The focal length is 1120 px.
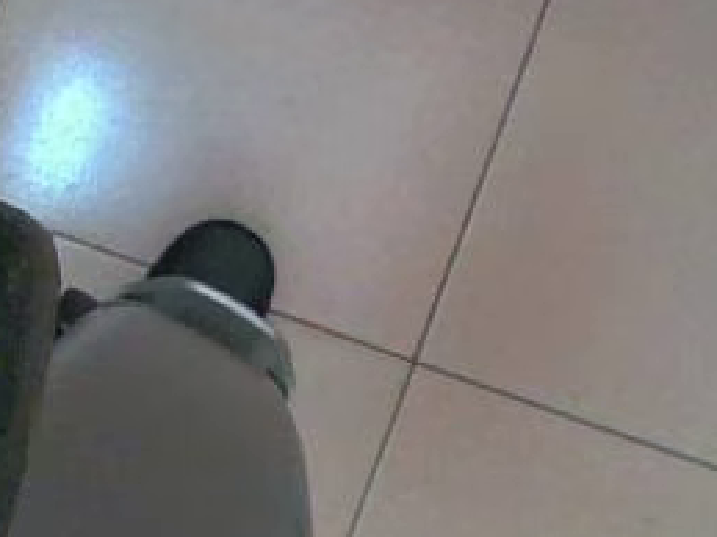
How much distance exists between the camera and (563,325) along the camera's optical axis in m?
0.67

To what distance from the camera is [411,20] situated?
63.7cm

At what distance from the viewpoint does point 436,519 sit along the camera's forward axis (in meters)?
0.68

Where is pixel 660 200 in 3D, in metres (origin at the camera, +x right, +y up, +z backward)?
(0.178, 0.041, -0.671)

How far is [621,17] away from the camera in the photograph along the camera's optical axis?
2.139ft

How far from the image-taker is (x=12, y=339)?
0.289ft

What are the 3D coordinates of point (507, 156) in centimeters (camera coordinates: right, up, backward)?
(8.7, 6.7, -65.6)

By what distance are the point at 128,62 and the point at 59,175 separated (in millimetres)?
75

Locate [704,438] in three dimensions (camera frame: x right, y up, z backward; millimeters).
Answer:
(208, -102, -693)

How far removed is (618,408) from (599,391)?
0.053 feet

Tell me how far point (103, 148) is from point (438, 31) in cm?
20.3

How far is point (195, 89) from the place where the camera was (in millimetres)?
628

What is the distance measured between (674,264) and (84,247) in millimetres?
347

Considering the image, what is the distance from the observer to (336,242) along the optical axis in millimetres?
651

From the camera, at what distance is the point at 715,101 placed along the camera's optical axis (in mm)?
665

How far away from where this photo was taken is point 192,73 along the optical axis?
0.63 m
